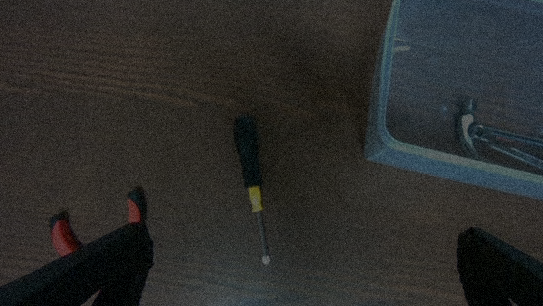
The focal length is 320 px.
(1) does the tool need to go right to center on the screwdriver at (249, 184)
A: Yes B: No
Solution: B
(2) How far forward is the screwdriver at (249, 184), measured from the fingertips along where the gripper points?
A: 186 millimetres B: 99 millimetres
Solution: A
